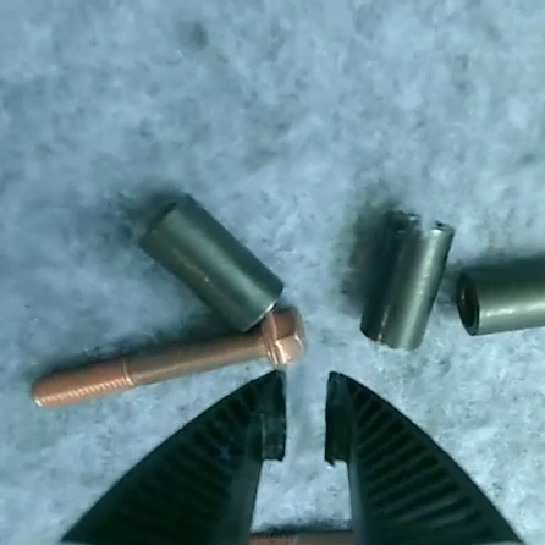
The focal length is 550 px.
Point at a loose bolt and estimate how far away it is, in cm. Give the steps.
Position in the image: (169, 359)
Opposite edges: (38, 405), (303, 329)
Size in the image = √((303 - 38)² + (405 - 329)²) = 276 px
True size ≈ 7.4 cm
Depth = focal length × true size / size in the image = 550 × 7.4 / 276 = 14.7 cm
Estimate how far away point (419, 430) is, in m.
0.107
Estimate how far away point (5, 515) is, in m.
0.165
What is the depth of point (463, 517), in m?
0.086
